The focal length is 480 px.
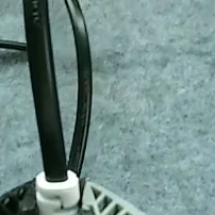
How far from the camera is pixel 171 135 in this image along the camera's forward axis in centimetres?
18.5

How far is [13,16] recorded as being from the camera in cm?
20.2

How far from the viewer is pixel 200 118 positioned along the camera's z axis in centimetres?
18.8

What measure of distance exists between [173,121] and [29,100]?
0.06 m

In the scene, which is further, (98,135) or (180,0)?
(180,0)

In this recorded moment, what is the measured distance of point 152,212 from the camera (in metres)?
0.17

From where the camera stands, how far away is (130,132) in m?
0.18

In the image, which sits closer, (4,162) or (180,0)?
(4,162)

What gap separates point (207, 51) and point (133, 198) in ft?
0.22

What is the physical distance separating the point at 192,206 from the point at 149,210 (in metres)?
0.01

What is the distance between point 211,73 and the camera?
0.20m

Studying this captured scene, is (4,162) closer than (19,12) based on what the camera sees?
Yes

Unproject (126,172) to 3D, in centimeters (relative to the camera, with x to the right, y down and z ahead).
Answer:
(0.7, 2.4, 17.9)

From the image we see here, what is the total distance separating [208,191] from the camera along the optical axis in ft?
0.58

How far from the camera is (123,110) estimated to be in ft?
0.62

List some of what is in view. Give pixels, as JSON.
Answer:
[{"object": "springy cord", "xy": [38, 32]}]

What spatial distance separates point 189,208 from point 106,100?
52 millimetres

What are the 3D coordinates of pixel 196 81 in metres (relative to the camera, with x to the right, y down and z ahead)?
(0.035, -0.010, 0.194)
